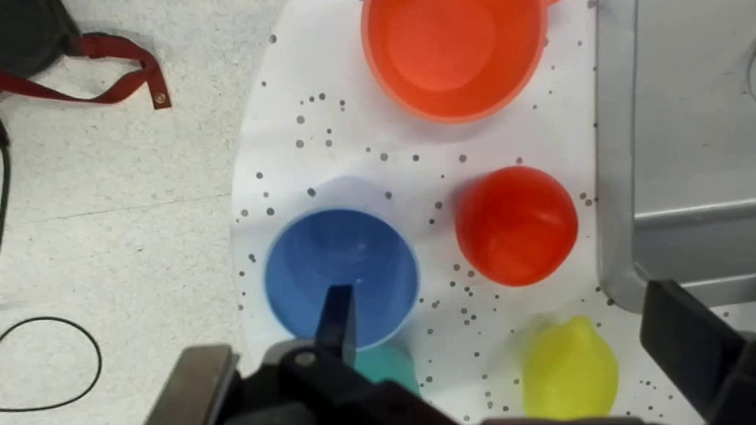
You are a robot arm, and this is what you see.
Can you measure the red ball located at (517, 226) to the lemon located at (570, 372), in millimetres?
65mm

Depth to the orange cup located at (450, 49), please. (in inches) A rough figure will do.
8in

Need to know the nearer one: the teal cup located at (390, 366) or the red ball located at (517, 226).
the red ball

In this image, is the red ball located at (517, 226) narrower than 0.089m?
yes

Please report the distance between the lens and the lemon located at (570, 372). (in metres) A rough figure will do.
0.21m

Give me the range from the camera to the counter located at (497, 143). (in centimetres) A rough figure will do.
22cm

